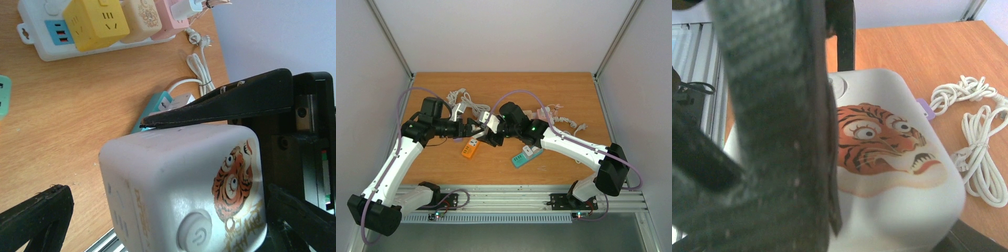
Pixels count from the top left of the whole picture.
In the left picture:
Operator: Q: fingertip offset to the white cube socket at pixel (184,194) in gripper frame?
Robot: Right 5 mm, up 23 mm and back 21 mm.
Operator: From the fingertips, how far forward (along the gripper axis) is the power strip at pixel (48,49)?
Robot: 215 mm.
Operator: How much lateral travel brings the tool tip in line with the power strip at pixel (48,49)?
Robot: Left 162 mm.
